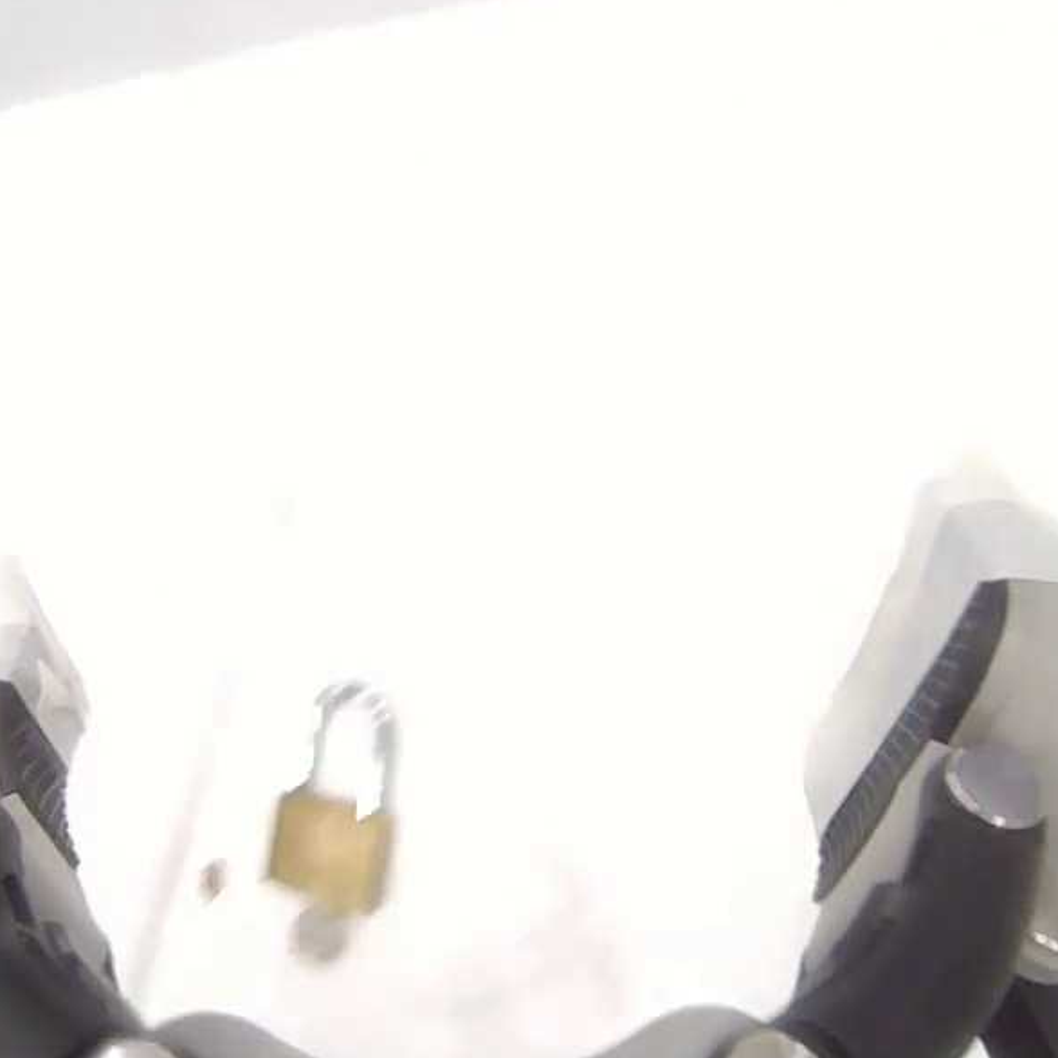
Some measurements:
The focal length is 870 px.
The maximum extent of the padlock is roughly 80 millimetres.
